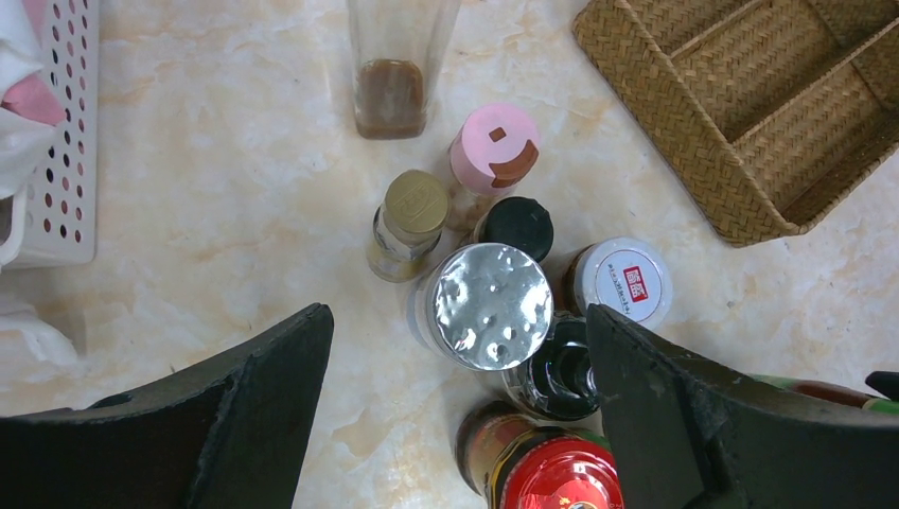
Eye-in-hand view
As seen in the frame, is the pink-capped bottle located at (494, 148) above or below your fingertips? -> above
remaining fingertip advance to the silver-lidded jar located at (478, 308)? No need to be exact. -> around 3 cm
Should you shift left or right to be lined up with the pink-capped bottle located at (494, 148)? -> right
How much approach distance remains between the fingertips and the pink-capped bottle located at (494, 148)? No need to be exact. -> around 13 cm
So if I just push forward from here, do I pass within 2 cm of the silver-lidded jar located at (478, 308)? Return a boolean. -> false
